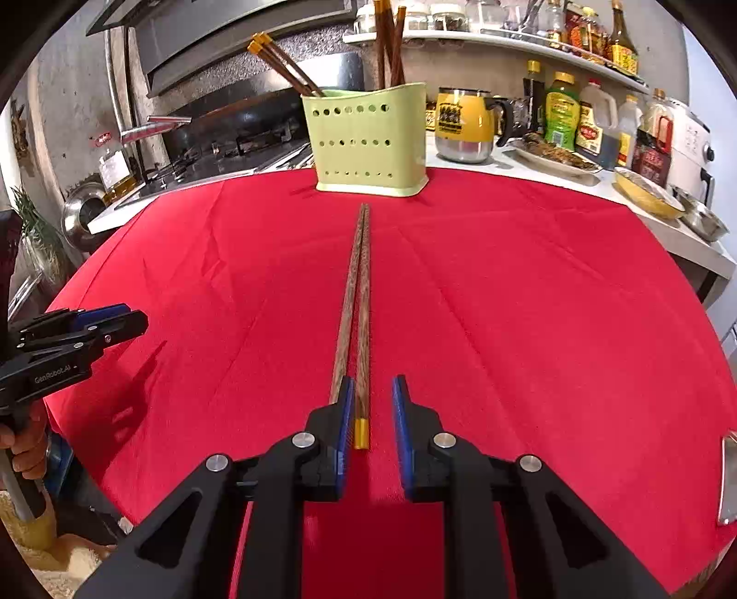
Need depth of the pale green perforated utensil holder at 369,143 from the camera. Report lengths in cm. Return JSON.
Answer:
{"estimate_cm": 27.6}
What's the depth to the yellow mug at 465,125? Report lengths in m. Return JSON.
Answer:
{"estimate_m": 0.352}
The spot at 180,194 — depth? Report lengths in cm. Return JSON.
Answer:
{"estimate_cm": 47.2}
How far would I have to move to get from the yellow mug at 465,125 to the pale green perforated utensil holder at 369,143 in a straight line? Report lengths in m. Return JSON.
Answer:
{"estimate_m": 0.197}
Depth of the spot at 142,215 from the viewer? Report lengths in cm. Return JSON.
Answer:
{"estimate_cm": 43.7}
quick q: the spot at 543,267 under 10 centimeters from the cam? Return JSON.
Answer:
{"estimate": false}
